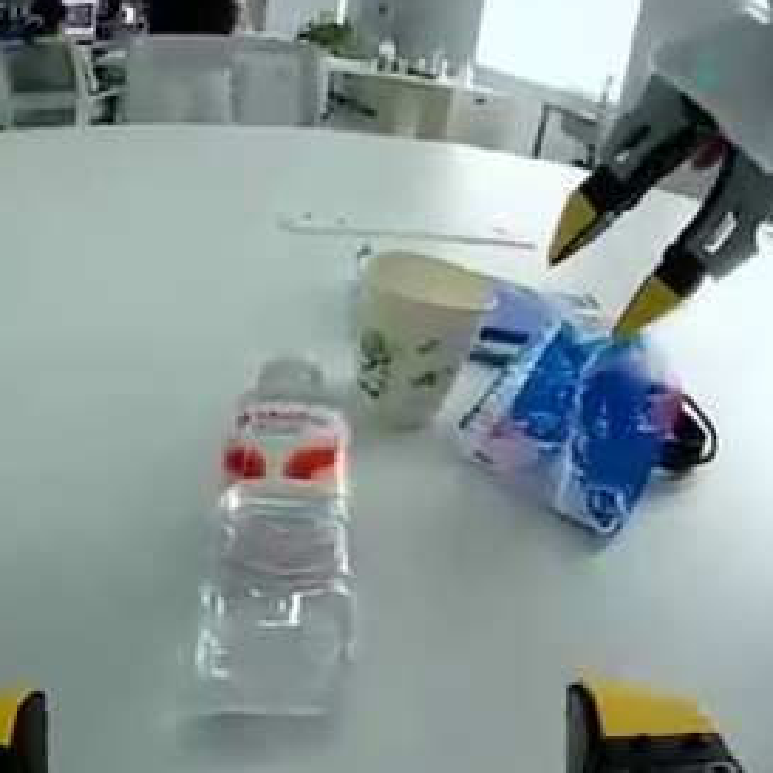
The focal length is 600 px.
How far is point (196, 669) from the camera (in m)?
0.20
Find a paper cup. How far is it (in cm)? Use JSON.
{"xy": [423, 304], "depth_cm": 28.1}
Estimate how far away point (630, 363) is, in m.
0.33
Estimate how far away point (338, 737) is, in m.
0.19
